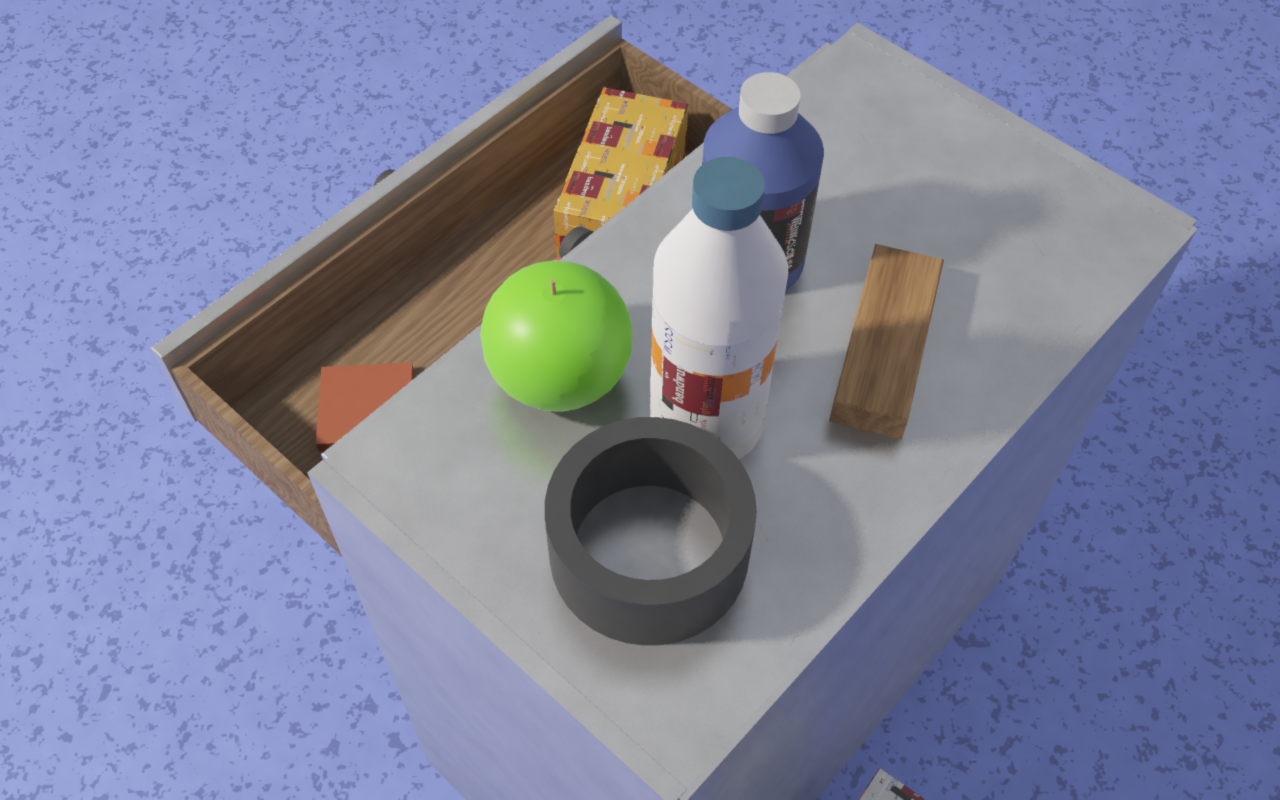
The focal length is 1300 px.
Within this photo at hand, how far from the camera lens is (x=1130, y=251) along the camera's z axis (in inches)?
30.07

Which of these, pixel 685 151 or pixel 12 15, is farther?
pixel 12 15

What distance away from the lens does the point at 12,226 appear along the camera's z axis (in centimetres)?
139.6

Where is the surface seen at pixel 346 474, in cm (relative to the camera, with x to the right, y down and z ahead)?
(-15.3, 3.9, 67.8)

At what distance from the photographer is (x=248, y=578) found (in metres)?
1.173

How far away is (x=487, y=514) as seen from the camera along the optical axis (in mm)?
666

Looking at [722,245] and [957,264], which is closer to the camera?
[722,245]

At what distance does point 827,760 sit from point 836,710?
15.5cm

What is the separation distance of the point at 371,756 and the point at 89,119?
83.8 cm

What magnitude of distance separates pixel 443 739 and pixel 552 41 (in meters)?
0.916

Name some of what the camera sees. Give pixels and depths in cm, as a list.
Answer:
- bottle [718,308]: 57.1 cm
- block [887,342]: 70.1 cm

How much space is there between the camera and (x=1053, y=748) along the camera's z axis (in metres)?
1.093

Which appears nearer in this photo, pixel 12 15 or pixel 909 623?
pixel 909 623

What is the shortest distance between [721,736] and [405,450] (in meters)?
0.223

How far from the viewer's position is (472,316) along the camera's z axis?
3.169 ft

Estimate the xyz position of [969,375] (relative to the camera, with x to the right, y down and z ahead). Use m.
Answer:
(0.181, -0.013, 0.715)

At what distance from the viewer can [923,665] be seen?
3.590ft

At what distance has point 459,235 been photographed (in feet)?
3.308
